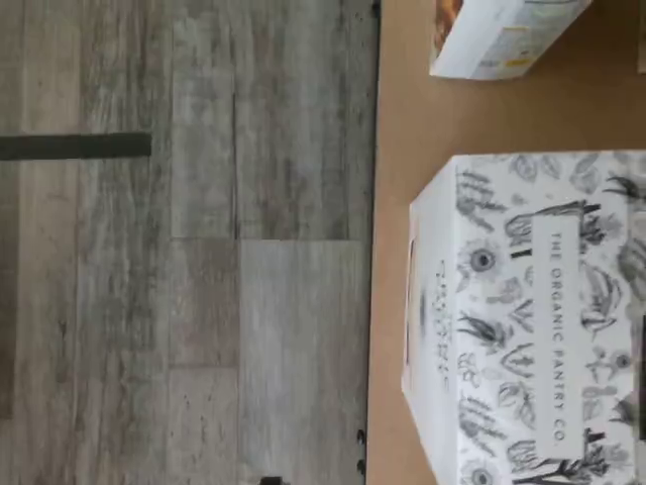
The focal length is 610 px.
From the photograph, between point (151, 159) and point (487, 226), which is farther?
point (151, 159)

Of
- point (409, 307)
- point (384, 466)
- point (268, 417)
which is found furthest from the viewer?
point (268, 417)

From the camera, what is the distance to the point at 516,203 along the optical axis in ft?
0.65

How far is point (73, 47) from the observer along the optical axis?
46.9 centimetres

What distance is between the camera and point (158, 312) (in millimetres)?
462

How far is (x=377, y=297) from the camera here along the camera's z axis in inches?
15.09

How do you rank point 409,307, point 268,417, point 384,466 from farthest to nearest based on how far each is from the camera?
point 268,417, point 384,466, point 409,307

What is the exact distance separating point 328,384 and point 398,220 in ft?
0.48

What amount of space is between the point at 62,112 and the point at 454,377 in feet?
1.28

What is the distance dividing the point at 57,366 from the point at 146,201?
0.14 metres

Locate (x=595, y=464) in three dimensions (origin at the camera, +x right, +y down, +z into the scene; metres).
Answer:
(0.081, 0.065, 0.189)

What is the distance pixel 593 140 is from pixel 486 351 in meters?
0.23

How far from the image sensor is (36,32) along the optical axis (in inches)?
18.52

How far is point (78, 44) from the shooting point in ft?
1.54

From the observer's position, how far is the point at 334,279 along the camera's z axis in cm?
45.9

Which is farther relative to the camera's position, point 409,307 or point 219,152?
point 219,152

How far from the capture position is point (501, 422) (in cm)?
19.6

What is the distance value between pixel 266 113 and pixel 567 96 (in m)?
0.21

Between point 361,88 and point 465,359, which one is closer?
point 465,359

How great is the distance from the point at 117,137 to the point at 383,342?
0.26 meters

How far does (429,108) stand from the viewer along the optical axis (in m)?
0.38

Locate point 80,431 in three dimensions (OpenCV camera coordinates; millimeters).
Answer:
(-190, 134, 463)

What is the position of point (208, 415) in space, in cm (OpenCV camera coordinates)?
(-9.3, 12.2, 46.0)
